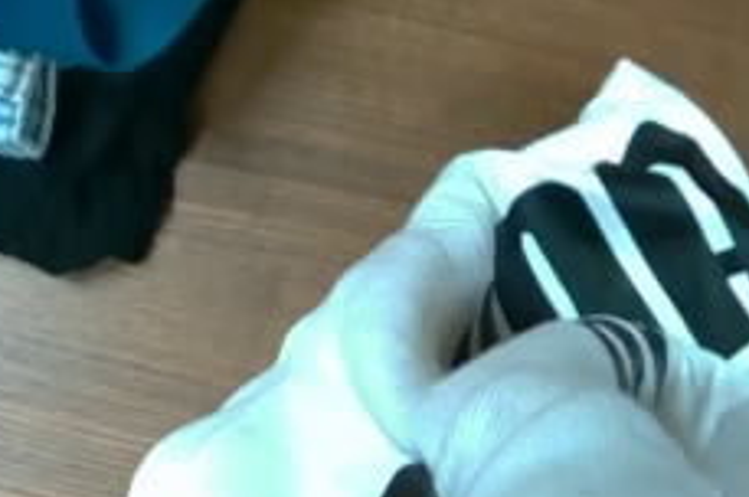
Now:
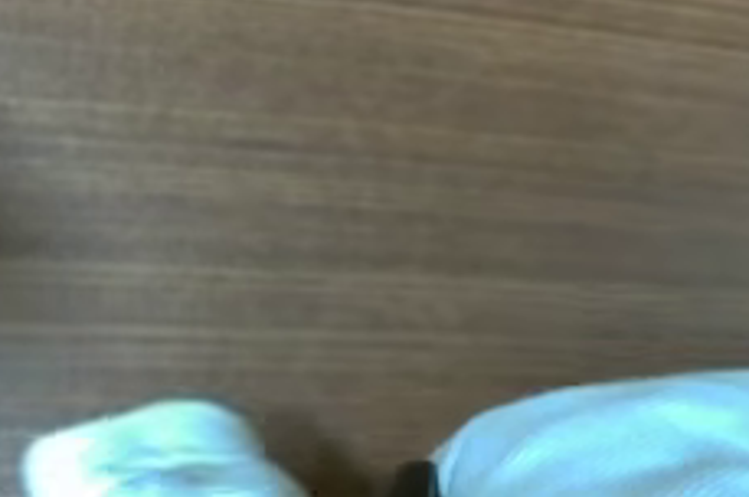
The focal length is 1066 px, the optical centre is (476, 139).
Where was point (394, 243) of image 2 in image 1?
out of view
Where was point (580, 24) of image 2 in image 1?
out of view
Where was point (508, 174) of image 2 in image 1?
out of view
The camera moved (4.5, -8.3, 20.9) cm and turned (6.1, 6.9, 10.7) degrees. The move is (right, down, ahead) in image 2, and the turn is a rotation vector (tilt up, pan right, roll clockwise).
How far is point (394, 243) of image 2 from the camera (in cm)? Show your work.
Match in image 1: out of view, so can't triangulate
Depth ≈ 23.9 cm
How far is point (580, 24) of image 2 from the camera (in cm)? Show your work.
Match in image 1: out of view, so can't triangulate
Depth ≈ 27.2 cm
